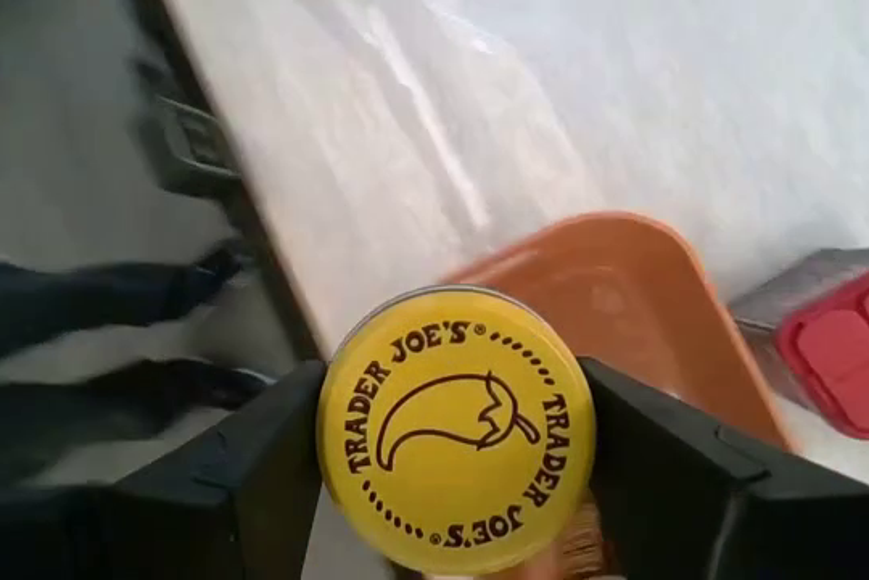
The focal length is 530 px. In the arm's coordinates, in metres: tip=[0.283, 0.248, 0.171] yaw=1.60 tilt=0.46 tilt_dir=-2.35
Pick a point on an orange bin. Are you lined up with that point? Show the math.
Orange bin: at (638, 306)
Where the gripper would land: (453, 380)
Gap right in the image ≈ 0.052 m
Gap up in the image ≈ 0.005 m
Image right, in the arm's axes = (cos(yaw), sin(yaw)) = (cos(1.60), sin(1.60)) = (-0.029, 1.000)
Image up, in the arm's axes = (-sin(yaw), cos(yaw)) = (-1.000, -0.029)
Move = gap right × image right + gap up × image up = 0.052 × (-0.029, 1.000) + 0.005 × (-1.000, -0.029) = (-0.007, 0.052) m
Target = tip + move = (0.283, 0.248) + (-0.007, 0.052) = (0.276, 0.300) m
Length of the move = √((-0.007)² + 0.052²) = 0.052 m
Lined up (within 0.02 m)? 0.052 ≥ 0.02, so no
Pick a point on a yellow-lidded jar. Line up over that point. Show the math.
Yellow-lidded jar: at (456, 422)
Where the gripper would land: (453, 380)
Gap right in the image ≈ 0.006 m
Gap up in the image ≈ -0.003 m
Image right, in the arm's axes = (cos(yaw), sin(yaw)) = (cos(1.60), sin(1.60)) = (-0.029, 1.000)
Image up, in the arm's axes = (-sin(yaw), cos(yaw)) = (-1.000, -0.029)
Move = gap right × image right + gap up × image up = 0.006 × (-0.029, 1.000) + (-0.003) × (-1.000, -0.029) = (0.003, 0.006) m
Target = tip + move = (0.283, 0.248) + (0.003, 0.006) = (0.286, 0.254) m
Length of the move = √(0.003² + 0.006²) = 0.007 m
Already lined up (within 0.02 m)? 0.007 < 0.02, so yes
